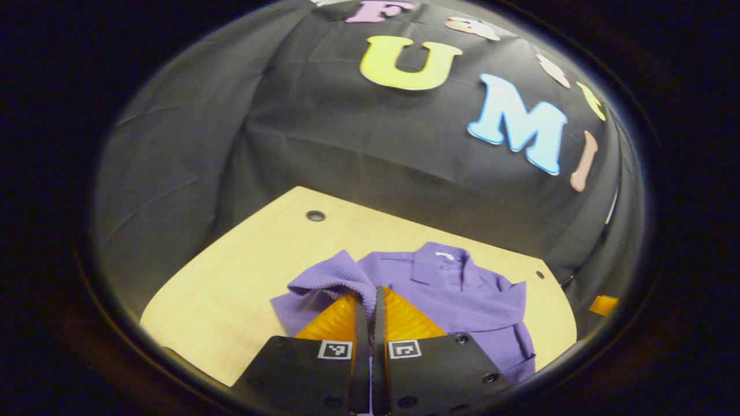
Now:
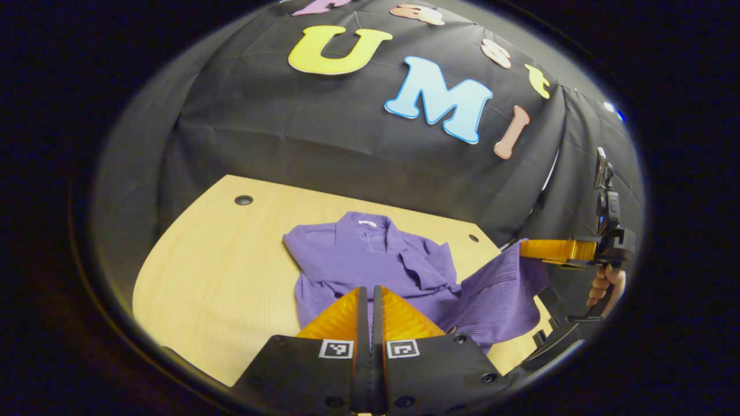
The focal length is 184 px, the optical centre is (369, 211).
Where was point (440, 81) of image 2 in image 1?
[519, 103]
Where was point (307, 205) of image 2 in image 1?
[382, 229]
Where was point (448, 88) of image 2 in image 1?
[527, 111]
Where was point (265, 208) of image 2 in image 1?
[338, 228]
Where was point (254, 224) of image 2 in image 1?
[324, 243]
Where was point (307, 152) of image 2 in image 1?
[387, 172]
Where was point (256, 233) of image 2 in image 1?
[326, 253]
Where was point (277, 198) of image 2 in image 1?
[351, 217]
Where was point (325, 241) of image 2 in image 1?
[403, 272]
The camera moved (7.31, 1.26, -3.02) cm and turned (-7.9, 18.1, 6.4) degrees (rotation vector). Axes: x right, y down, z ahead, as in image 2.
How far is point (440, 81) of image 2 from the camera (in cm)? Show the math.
Same point in image 1: (519, 103)
Lens distortion: too large to triangulate
Depth ~ 46.9 cm
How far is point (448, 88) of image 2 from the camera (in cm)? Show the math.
Same point in image 1: (527, 111)
Lens distortion: too large to triangulate
Depth ~ 47.9 cm
